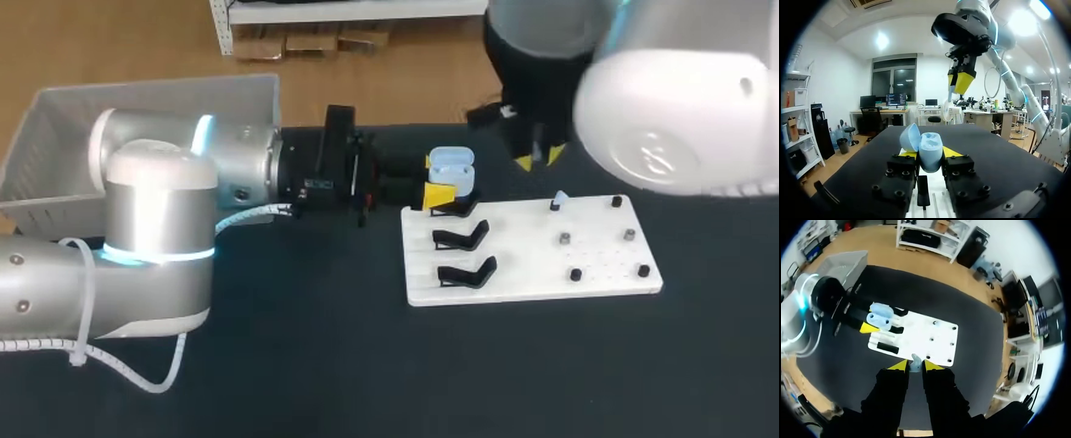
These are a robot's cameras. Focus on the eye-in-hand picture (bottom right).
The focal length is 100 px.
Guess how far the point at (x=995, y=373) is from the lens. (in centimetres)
about 34.8 centimetres
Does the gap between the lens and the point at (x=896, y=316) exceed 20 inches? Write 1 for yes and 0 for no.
0
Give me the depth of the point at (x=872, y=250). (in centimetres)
about 129.5 centimetres
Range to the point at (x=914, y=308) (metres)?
about 0.343 metres
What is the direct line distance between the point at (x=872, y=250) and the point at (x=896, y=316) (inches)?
about 78.3 inches
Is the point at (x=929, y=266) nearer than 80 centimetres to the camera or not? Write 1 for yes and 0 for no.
0
